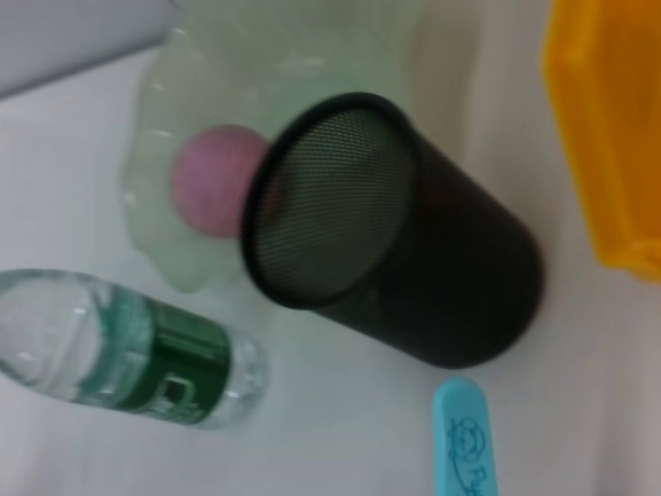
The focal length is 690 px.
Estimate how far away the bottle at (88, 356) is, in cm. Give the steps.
Physical size ≈ 5.6 cm
Edges: (79, 402), (104, 281)
Apparent size = √((104 − 79)² + (402 − 281)²) = 124 px
Depth = focal length × physical size / apparent size = 690 × 5.6 / 124 = 31.2 cm
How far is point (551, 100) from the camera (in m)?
0.19
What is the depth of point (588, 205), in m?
0.21
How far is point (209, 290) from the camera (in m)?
0.44
